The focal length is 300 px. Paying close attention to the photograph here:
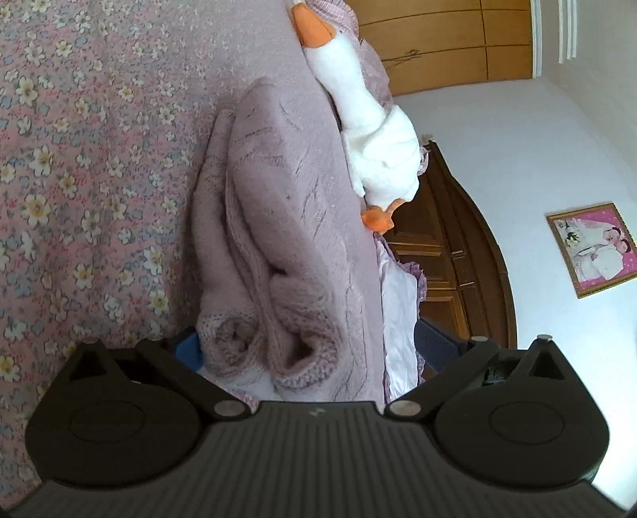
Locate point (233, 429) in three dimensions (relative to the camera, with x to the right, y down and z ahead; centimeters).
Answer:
(-1.8, 3.7, 5.3)

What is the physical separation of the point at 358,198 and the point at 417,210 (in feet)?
2.893

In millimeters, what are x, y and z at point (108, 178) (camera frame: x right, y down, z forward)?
(-91, -32, 104)

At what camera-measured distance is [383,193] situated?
3.632 feet

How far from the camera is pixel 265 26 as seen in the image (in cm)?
34.9

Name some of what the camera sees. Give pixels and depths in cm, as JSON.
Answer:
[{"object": "floral bedspread", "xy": [80, 159], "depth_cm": 8.8}, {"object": "bunched pink knit garment", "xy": [279, 239], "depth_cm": 13.2}, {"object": "plush goose", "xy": [370, 132], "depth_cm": 85.0}]

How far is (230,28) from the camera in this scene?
0.237m

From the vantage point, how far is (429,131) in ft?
7.369

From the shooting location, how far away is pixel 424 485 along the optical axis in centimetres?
3.8

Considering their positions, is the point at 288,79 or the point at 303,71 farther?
the point at 303,71

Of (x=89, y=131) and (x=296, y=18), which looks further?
(x=296, y=18)

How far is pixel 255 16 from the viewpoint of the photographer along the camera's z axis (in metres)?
0.314

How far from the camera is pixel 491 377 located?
0.258ft

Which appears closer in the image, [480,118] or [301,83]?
[301,83]

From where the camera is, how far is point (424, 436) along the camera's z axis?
0.050 meters

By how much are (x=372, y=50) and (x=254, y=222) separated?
4.613ft

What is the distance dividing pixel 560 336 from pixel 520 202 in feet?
2.986

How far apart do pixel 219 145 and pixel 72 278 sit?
0.126 m
